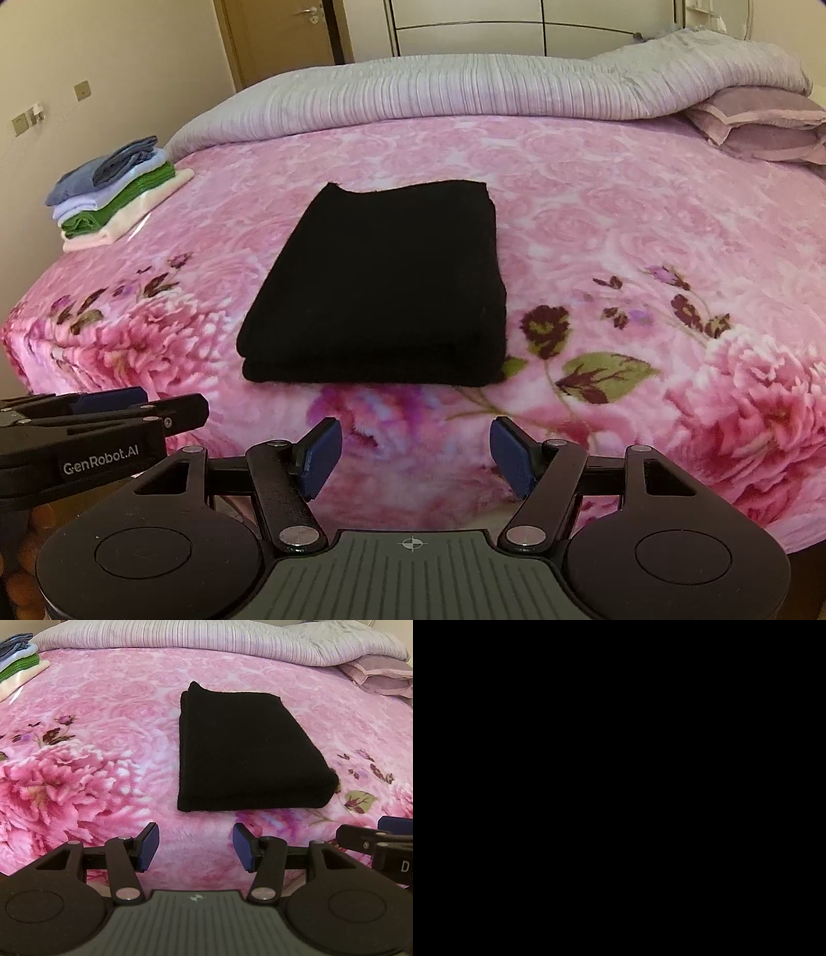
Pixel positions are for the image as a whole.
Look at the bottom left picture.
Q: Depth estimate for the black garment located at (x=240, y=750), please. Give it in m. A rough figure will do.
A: Close to 0.28 m.
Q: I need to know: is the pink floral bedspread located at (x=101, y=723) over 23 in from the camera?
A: no
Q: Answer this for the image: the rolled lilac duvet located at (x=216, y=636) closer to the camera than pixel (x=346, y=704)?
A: no
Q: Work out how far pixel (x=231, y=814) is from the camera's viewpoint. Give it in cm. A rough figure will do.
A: It's roughly 28 cm from the lens.
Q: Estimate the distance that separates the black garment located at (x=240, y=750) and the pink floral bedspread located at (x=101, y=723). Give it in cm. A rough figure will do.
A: Estimated: 26 cm.
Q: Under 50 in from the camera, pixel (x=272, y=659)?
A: yes
